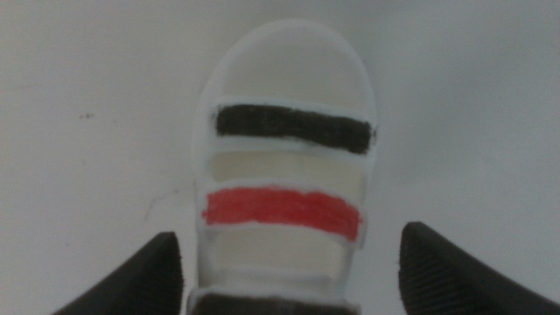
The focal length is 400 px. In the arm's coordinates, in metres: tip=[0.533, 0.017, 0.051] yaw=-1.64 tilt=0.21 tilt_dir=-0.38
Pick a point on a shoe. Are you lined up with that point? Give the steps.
Shoe: pixel (284, 187)
Where the gripper would land: (292, 260)
Error right in the image ≈ -0.004 m
Error up in the image ≈ 0.029 m
Image right, in the arm's axes = (cos(yaw), sin(yaw)) = (cos(-1.64), sin(-1.64)) = (-0.069, -0.998)
Image up, in the arm's axes = (-sin(yaw), cos(yaw)) = (0.998, -0.069)
Move = error right × image right + error up × image up = -0.004 × (-0.069, -0.998) + 0.029 × (0.998, -0.069) = (0.029, 0.002) m
Goal = tip + move = (0.533, 0.017) + (0.029, 0.002) = (0.562, 0.019) m
Length of the move = √(0.029² + 0.002²) = 0.029 m
Lined up (within 0.02 m)? 0.029 ≥ 0.02, so no
